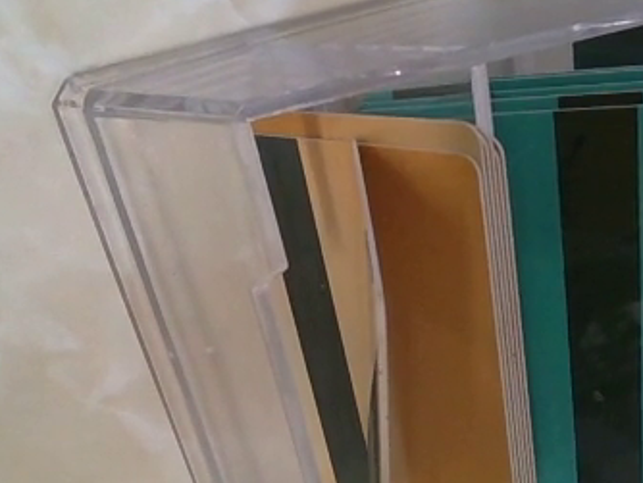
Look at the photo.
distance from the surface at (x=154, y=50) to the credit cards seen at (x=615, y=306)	9.0 centimetres.
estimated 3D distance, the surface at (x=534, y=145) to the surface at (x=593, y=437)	5.6 centimetres.
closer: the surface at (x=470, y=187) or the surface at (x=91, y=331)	The surface at (x=470, y=187).
